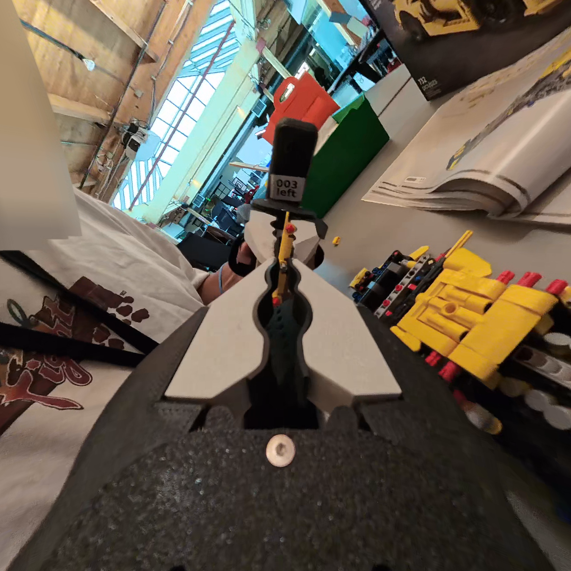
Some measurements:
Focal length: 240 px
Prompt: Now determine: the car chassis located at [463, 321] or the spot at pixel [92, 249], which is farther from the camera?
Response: spot at pixel [92, 249]

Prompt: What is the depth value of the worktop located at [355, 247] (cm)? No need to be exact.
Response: 36

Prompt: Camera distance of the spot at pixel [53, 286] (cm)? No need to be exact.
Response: 22

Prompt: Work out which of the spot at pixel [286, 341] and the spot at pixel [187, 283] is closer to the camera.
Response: spot at pixel [286, 341]

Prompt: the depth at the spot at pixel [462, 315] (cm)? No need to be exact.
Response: 11

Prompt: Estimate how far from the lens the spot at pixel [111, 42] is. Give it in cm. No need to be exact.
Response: 342

